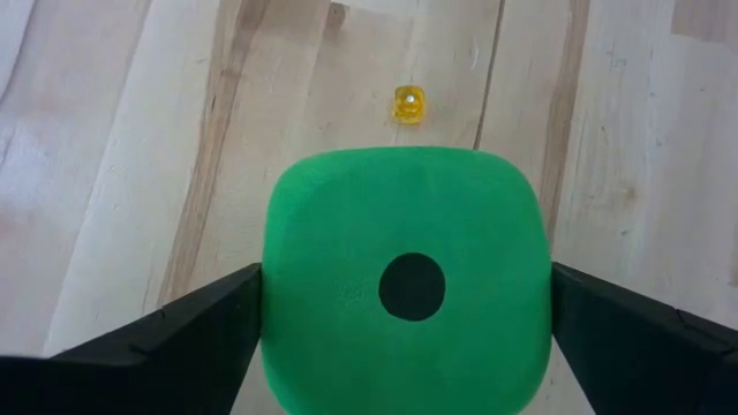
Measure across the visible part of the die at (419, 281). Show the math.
True size ≈ 7.7 cm
Opposite edges: (263, 281), (549, 281)
Size in the image = 549 - 263 = 286 px
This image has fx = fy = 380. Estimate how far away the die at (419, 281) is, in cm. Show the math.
Depth = focal length * true size / size in the image = 380 * 7.7 / 286 = 10.2 cm
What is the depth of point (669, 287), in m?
0.176
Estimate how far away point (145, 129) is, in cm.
17.9
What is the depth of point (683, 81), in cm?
18.8
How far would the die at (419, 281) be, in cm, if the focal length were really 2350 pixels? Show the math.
Depth = focal length * true size / size in the image = 2350 * 7.7 / 286 = 63.3 cm
